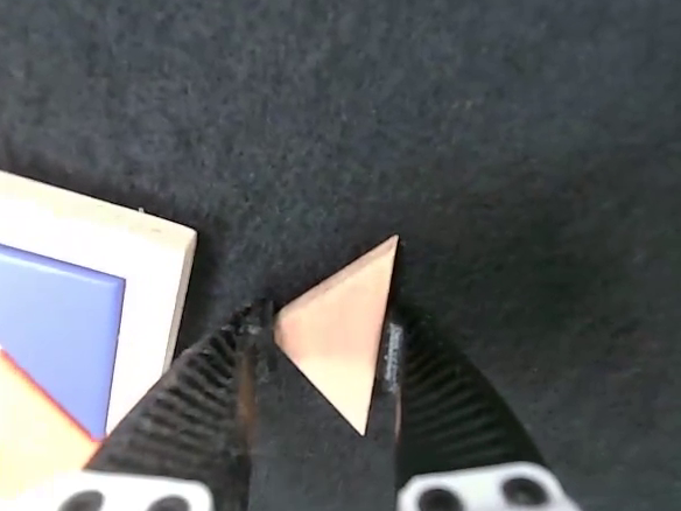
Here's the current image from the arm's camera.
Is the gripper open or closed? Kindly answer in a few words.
Partly open, around a piece.
What's the distance to the peach triangle at x=343, y=338 from the camera position, in inches?
4.8 inches
I want to know how far pixel x=448, y=181 is from the camera. I need it in inches.
4.3 inches
How far back from the lens is pixel x=680, y=487, in inches?
5.8 inches
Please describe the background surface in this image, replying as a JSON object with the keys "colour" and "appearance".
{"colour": "dark grey to black", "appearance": "matte and finely textured"}
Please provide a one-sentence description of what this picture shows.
A small peach-coloured triangular piece lies between two black ribbed gripper fingers, with part of a pale-framed object containing blue and orange sections visible at the left.
Quick one: depth of pixel x=152, y=435, in inches?
3.5 inches
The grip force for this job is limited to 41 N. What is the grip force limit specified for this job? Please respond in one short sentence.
The grip force limit is 41 N.
